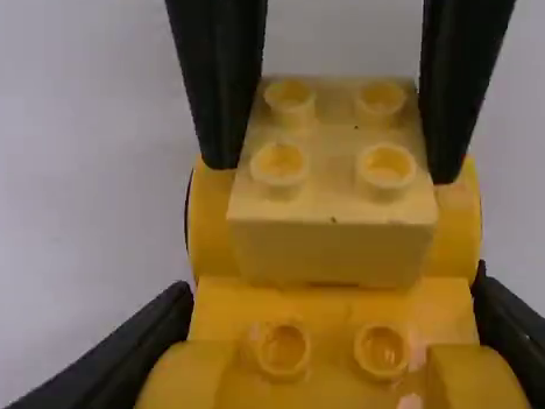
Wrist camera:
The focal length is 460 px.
Please tell me how far I should go up or down in the tool frame to center on the pale yellow block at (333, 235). Report lengths in mm. Digits only. Positive means up.
+29
In this picture, how far from the camera is the pale yellow block (mm)? Digits only.
69
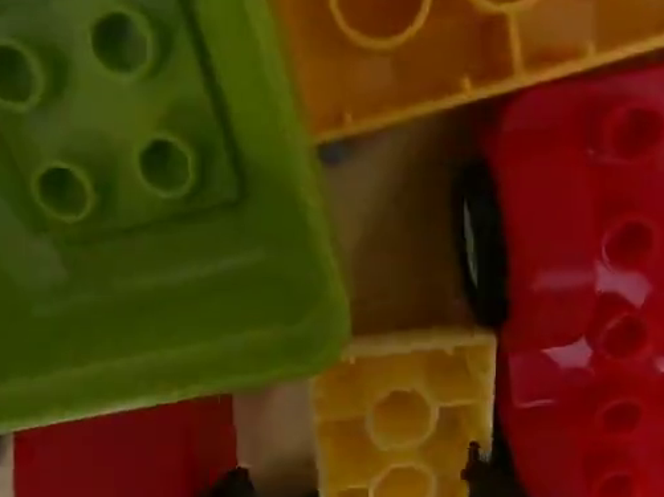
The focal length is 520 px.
In this picture, how far from the camera is the small yellow block at (402, 493) (mm)? Digits only.
95
